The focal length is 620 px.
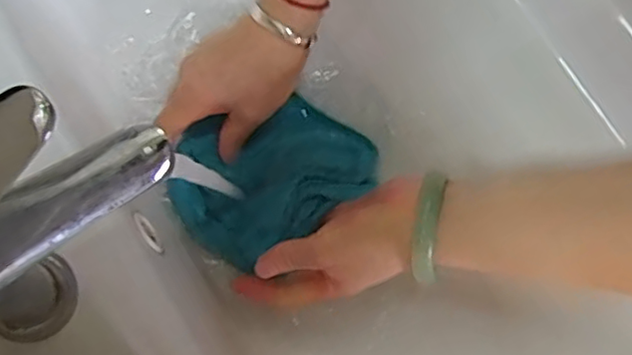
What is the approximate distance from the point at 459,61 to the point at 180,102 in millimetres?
214

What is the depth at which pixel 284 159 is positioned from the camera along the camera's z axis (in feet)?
1.545

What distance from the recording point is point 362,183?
465mm

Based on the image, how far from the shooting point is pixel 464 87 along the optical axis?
1.563 feet

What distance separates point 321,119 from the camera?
1.544 ft

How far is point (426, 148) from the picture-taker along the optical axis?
479mm

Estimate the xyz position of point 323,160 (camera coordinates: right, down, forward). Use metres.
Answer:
(0.006, -0.013, 0.470)

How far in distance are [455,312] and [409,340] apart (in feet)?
0.123

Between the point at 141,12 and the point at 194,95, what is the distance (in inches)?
4.37

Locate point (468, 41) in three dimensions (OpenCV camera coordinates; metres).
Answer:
(0.117, -0.105, 0.475)

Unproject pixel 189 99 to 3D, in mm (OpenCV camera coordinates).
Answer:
(-84, -52, 413)

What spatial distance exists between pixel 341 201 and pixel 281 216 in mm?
45

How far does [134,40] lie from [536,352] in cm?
36.6

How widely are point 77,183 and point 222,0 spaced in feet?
0.938

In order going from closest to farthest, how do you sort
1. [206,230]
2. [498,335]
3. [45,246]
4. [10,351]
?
1. [45,246]
2. [10,351]
3. [498,335]
4. [206,230]

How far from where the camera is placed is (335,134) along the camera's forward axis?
0.471 metres

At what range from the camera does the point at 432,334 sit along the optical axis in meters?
0.426

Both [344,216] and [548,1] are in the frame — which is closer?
[344,216]

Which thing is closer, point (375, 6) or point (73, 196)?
point (73, 196)

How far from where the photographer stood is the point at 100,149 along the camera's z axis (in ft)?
0.837

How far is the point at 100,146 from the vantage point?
25.5 centimetres

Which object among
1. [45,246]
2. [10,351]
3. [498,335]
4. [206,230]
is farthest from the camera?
[206,230]

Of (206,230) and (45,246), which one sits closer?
(45,246)
